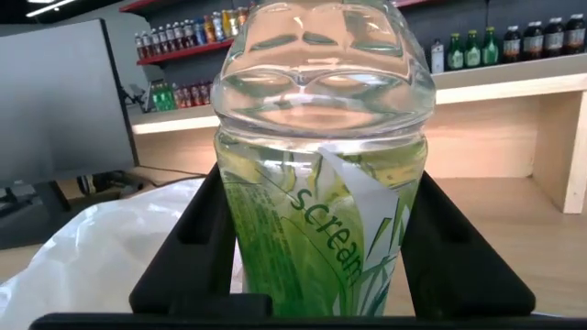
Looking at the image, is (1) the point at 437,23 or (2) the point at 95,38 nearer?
(2) the point at 95,38

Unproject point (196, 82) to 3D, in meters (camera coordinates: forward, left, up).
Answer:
(2.298, 0.741, 0.634)

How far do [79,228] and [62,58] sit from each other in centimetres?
47.9

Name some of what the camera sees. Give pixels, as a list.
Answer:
- bottle [320,183]

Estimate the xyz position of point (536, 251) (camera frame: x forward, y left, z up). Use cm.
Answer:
(34.8, -28.7, -10.2)

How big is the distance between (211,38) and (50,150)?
1599 mm

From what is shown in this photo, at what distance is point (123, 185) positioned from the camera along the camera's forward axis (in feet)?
2.617

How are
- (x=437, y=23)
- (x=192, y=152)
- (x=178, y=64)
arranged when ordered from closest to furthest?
(x=192, y=152), (x=437, y=23), (x=178, y=64)

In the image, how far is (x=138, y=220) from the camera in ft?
1.055

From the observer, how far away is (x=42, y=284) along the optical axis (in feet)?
0.810

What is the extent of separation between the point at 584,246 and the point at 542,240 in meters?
0.037

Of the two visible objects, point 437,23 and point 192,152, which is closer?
point 192,152

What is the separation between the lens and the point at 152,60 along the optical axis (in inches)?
81.34

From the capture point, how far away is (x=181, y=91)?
6.903 ft

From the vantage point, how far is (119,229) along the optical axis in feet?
1.014

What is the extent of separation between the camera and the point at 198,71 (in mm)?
2256

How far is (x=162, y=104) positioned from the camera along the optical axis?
2.117 m

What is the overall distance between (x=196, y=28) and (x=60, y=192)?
162.0 centimetres
